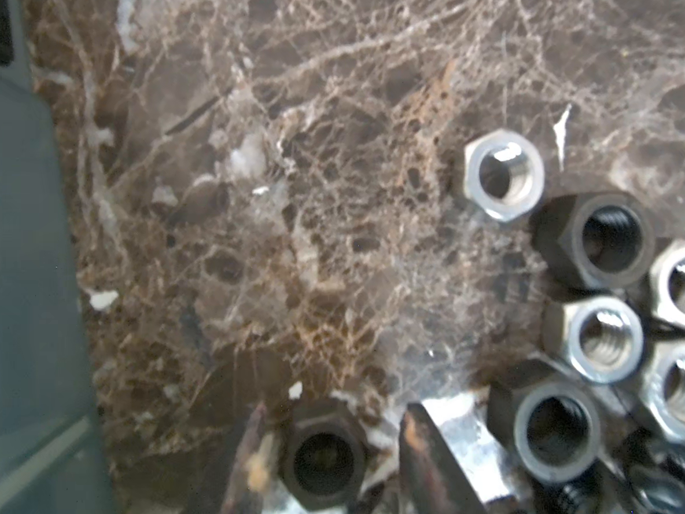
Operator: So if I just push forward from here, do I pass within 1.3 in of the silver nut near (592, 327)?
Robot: nope
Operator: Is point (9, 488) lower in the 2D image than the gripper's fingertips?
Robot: Yep.
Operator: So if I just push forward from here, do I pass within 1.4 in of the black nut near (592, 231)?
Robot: nope
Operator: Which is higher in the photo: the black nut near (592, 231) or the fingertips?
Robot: In the photo, the black nut near (592, 231) appears higher than the fingertips.
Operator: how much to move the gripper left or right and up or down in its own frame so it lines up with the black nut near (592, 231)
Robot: It's 7.2 cm to the right and 3.4 cm up in the gripper's frame.
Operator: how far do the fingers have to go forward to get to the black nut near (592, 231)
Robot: About 3.0 cm, forward only.
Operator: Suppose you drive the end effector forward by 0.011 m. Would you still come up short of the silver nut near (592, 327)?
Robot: yep
